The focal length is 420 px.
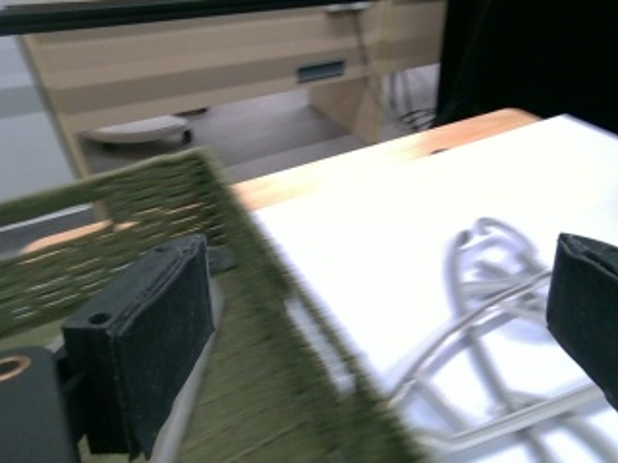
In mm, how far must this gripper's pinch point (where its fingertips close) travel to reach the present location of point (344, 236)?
328

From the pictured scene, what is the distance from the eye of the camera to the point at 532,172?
0.539 metres

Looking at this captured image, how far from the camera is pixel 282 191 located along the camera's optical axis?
1.765ft

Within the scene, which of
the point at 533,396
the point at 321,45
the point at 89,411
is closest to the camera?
the point at 89,411

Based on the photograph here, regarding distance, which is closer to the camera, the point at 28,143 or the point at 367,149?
the point at 367,149

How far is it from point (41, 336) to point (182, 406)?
0.448ft

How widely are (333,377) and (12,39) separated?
128.8 cm

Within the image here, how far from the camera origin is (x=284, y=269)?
0.232 meters

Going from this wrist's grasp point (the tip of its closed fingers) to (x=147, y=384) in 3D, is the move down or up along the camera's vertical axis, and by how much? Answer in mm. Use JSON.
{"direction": "down", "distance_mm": 19}

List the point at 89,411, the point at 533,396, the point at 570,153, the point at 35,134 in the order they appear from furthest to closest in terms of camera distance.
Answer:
the point at 35,134, the point at 570,153, the point at 533,396, the point at 89,411

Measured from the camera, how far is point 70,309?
0.355m

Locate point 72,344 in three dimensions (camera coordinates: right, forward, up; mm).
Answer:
(-35, 65, -17)

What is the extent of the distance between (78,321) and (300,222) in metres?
0.395

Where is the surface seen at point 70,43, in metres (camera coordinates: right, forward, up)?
(-0.656, 1.195, 0.521)

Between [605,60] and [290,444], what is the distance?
1.282 meters

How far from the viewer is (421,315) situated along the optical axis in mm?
353

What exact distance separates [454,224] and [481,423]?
8.95 inches

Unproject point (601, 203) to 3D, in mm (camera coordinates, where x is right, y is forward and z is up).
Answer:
(353, 480, 34)

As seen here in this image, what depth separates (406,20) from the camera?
1.640 metres

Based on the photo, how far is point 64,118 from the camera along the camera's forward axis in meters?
1.286

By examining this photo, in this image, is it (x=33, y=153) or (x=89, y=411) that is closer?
(x=89, y=411)

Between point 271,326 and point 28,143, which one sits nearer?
point 271,326

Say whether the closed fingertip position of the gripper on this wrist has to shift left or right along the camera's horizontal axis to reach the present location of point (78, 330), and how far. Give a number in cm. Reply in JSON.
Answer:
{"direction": "left", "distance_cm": 5.2}

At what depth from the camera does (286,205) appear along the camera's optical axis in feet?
1.595

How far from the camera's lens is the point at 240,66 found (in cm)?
146.0

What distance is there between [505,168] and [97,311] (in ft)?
1.871

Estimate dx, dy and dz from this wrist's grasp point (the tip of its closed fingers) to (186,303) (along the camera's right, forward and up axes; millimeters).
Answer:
(-42, -25, -7)
